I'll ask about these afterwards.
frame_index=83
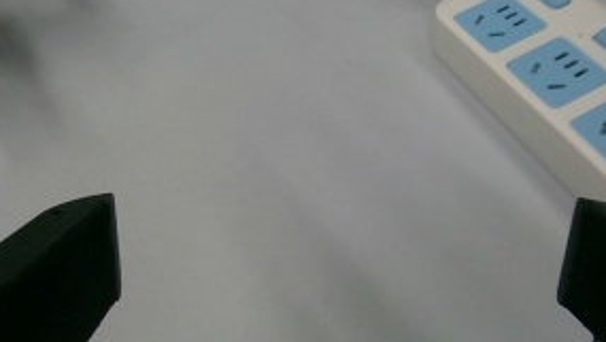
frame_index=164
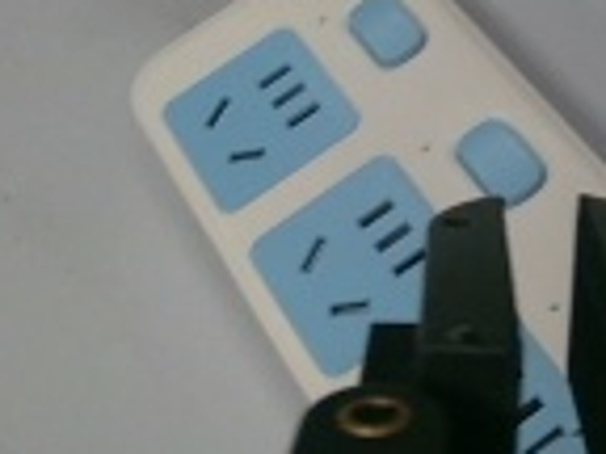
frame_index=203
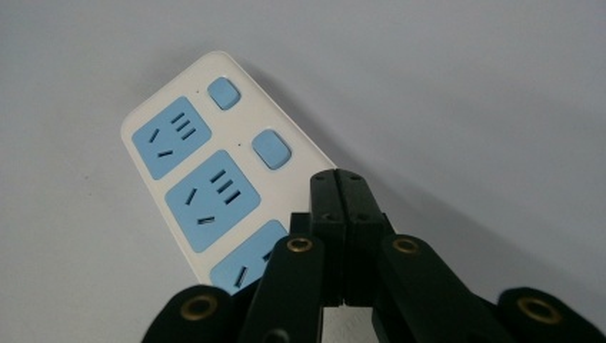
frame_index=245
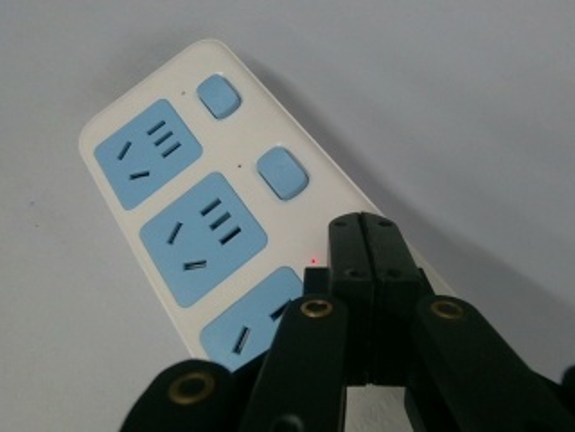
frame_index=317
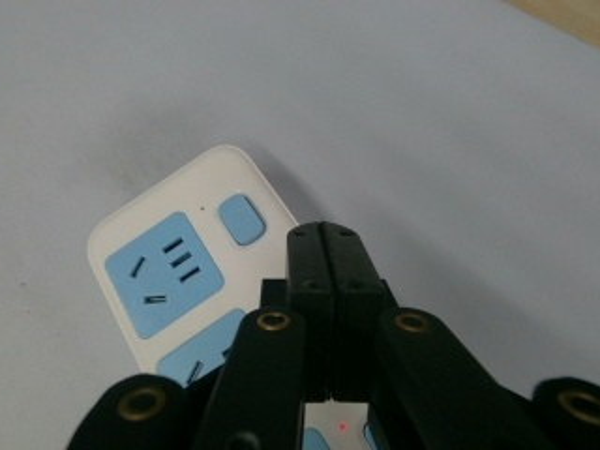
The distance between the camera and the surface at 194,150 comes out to 7.2 in.
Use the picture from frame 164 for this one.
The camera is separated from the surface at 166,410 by 8.2 in.
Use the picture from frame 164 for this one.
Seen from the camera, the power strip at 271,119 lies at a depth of 7.7 in.
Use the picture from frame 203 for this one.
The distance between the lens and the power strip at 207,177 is 5.3 in.
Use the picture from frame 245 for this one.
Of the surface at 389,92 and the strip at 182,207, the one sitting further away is the surface at 389,92.
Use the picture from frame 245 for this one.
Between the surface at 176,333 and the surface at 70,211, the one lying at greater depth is the surface at 70,211.
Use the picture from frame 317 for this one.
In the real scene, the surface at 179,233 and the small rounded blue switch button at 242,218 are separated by 0.9 in, point to point.
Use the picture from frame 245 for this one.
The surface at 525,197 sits 5.1 in from the camera.
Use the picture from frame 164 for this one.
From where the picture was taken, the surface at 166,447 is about 8.0 in away.
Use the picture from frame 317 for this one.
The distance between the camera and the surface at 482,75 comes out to 7.1 in.
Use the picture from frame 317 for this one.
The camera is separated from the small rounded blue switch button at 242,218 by 5.5 in.
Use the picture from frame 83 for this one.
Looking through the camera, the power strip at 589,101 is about 8.2 in away.
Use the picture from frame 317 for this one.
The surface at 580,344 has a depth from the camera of 5.7 in.
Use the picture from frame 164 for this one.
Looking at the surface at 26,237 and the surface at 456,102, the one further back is the surface at 26,237.
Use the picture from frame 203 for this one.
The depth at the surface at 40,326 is 6.3 in.
